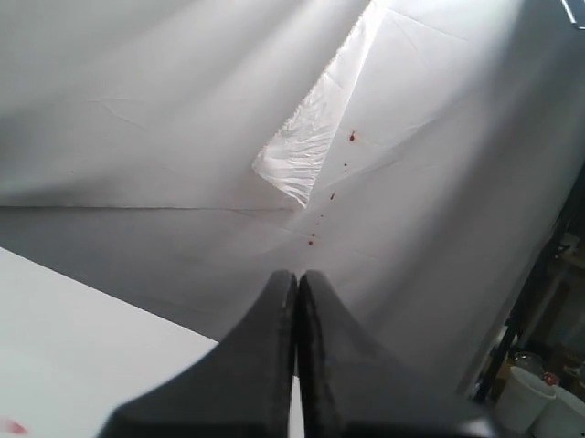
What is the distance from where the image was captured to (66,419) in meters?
0.462

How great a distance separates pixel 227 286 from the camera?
1.045m

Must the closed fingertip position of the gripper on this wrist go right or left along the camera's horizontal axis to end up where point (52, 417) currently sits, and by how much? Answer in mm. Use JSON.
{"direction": "left", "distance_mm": 242}

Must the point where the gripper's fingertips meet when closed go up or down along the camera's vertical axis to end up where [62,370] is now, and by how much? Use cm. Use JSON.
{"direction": "down", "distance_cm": 16.3}

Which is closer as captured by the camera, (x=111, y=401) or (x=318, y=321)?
(x=318, y=321)

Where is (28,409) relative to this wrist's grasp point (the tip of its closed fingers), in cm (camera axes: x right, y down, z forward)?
(-26.3, 17.5, 33.2)

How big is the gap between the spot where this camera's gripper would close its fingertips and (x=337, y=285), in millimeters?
946

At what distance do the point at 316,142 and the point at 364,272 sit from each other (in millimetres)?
328

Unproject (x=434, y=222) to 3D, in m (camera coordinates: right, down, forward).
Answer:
(0.325, 0.049, 1.028)

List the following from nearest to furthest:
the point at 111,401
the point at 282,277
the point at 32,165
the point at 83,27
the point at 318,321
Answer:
1. the point at 318,321
2. the point at 282,277
3. the point at 111,401
4. the point at 83,27
5. the point at 32,165

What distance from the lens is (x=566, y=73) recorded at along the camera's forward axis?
978mm

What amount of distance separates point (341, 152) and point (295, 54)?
22.9 centimetres

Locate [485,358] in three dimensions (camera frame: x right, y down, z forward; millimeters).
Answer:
(441, 358, 1033)

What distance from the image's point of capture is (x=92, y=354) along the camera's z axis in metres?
0.572

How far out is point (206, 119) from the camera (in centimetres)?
95.9

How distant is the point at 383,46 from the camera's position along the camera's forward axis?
3.113 ft

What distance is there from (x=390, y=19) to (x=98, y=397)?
2.780 feet

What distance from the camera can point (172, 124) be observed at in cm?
95.9

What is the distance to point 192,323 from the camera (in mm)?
1061

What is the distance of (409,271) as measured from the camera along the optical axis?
104.3 cm

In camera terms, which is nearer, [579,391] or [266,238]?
[266,238]

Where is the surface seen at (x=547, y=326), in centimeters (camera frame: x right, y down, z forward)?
(218.7, 107.4, 388.4)

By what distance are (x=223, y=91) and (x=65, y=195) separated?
1.355ft

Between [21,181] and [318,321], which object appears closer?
[318,321]

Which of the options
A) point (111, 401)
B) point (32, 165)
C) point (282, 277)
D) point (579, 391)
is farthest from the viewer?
point (579, 391)

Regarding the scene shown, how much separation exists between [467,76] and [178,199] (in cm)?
68.0

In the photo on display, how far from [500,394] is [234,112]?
2.688 meters
